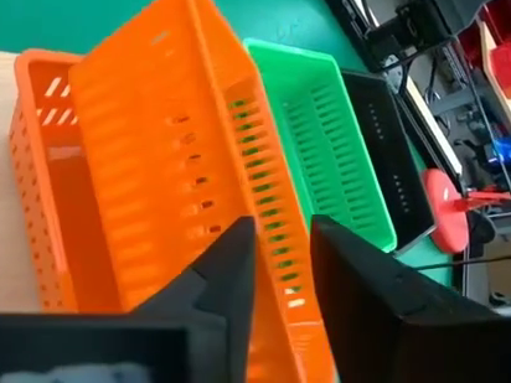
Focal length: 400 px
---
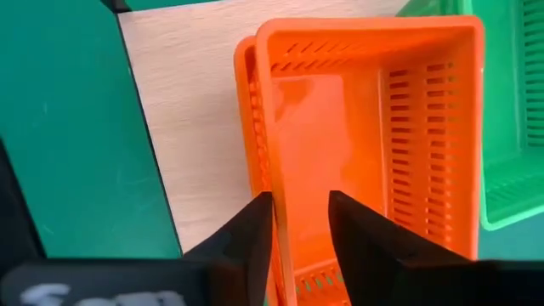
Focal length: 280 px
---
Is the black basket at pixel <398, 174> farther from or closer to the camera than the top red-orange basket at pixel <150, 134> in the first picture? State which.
farther

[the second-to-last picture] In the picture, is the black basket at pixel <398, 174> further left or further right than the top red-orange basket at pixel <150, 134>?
right

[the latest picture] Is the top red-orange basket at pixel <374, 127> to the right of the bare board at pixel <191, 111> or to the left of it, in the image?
right

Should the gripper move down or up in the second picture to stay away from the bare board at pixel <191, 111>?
down

